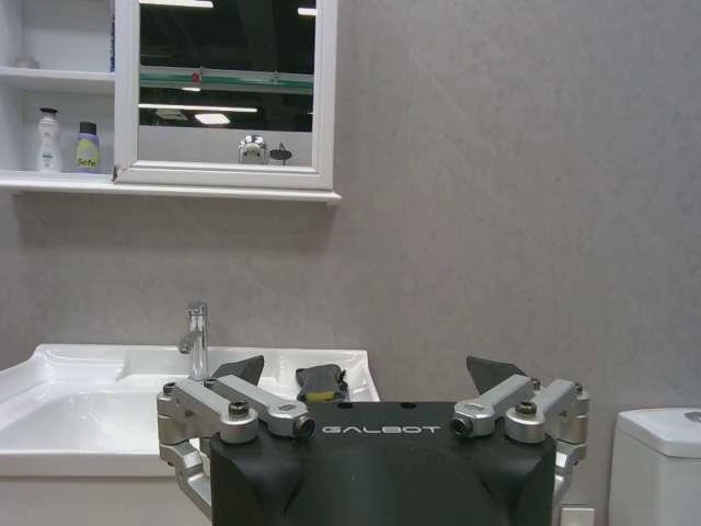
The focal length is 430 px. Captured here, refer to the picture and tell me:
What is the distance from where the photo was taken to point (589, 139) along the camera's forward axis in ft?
3.53

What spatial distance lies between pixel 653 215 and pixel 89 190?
1364 mm

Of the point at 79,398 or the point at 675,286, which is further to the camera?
the point at 675,286

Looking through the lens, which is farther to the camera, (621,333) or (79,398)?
(621,333)

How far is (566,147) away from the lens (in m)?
1.07

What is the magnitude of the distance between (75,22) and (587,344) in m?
1.49

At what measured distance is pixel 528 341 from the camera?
109.5 centimetres

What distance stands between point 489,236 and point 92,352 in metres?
1.01

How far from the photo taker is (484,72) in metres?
1.05

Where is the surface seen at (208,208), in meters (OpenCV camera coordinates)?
(-0.330, -0.140, 1.035)

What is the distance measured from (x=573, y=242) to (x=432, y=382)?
512 millimetres

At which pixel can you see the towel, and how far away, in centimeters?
(322, 381), 93.4 centimeters

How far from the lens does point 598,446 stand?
1121mm

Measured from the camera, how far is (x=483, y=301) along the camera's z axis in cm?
108.4

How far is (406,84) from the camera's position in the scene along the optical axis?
1.05 m

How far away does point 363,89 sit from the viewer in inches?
40.99

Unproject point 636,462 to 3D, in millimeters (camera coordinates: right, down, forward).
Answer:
(725, 488, 1043)
